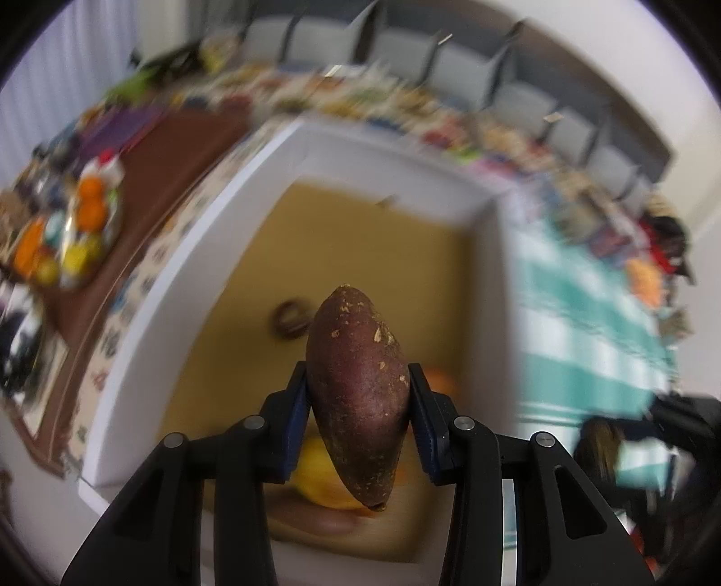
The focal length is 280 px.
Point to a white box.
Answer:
(180,252)

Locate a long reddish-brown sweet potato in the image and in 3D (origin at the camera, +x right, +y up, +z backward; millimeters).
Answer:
(358, 383), at (0, -27, -85)

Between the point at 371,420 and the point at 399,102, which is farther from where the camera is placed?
the point at 399,102

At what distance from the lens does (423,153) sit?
329 mm

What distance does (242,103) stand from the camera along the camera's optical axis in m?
0.680

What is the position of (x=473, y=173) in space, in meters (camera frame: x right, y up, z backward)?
(0.162, 0.173, -0.335)

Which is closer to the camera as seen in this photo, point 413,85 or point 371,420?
point 371,420

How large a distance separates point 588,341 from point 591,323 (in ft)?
0.159

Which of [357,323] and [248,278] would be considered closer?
[357,323]

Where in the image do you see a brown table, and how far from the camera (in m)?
(149,149), 0.513 m

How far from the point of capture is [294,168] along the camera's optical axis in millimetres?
370

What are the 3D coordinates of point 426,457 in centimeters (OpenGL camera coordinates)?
(2.1, -4.7, -7.1)

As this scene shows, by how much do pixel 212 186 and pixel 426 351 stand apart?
386 mm

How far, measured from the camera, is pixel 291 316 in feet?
0.944

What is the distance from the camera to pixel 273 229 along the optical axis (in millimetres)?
340

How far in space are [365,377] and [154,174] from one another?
685mm

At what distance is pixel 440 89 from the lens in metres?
0.893

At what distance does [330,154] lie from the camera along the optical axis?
0.354m

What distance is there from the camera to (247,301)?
0.947 ft

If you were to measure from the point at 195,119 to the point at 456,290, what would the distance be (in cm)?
84.0
